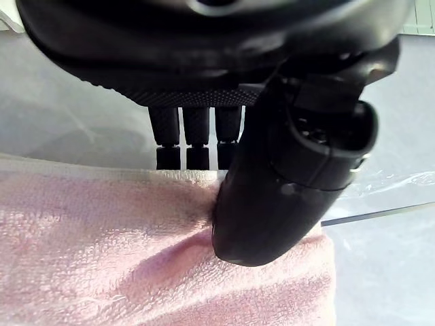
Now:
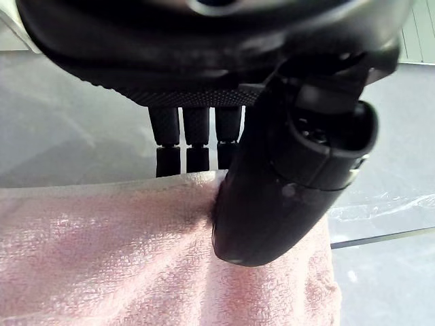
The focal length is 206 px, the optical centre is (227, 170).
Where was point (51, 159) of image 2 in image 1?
[53, 151]
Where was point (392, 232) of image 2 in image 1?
[383, 209]
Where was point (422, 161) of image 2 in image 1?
[419, 139]
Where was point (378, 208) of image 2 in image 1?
[372, 187]
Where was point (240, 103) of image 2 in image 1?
on the gripper
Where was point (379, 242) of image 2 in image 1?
[370, 218]
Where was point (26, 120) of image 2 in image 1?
[24, 114]
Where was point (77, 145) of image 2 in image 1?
[76, 136]
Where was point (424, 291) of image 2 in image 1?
[412, 263]
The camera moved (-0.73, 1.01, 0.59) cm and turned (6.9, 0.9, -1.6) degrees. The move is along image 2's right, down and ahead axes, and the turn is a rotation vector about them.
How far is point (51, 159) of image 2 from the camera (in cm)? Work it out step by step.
Match in image 1: (53, 151)
Lens distortion: small
With the camera's turn undone = (53, 151) rotated by (-6.9, -0.9, 1.6) degrees = (49, 171)
Disparity in y = 171 - 159 = 12 px
Pixels from centre = 171 - 170 = 1 px
Depth = (focal length · move down - pixels from centre · move ahead) / disparity = (206 · 1.01 - 1 · 0.59) / 12 = (208.06 - 0.59) / 12 = 207.47 / 12 = 17.3 cm
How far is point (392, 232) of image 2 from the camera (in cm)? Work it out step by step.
Match in image 1: (383, 209)
Lens distortion: small
With the camera's turn undone = (383, 209) rotated by (-6.9, -0.9, 1.6) degrees = (381, 239)
Disparity in x = 381 - 392 = -11 px
Pixels from centre = 381 - 227 = 154 px
Depth = (focal length · move right - pixels from centre · move ahead) / disparity = (206 · (-0.73) - 154 · 0.59) / (-11) = (-150.38 - 90.86) / (-11) = -241.24 / (-11) = 21.9 cm
